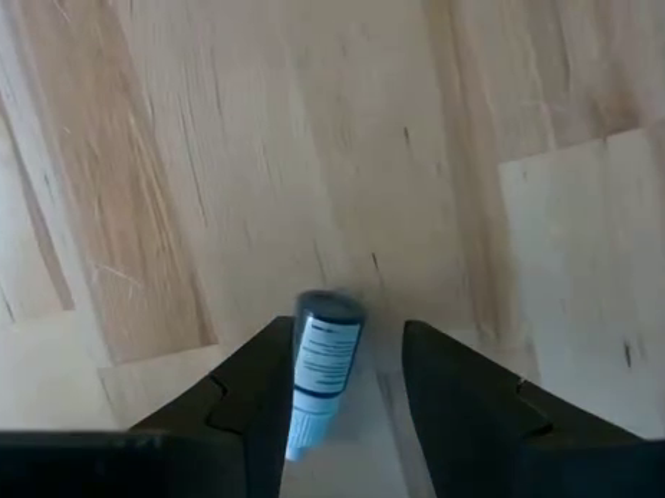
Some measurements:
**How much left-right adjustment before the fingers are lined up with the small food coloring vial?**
0.8 cm left

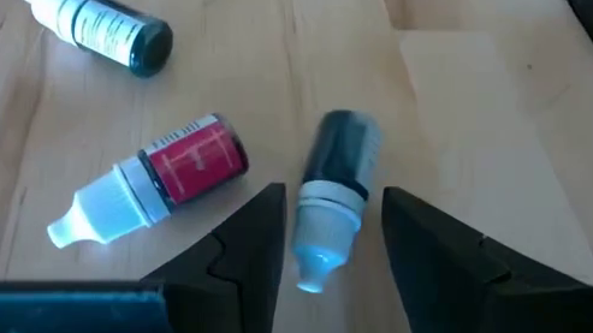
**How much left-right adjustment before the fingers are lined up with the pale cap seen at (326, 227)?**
0.5 cm left

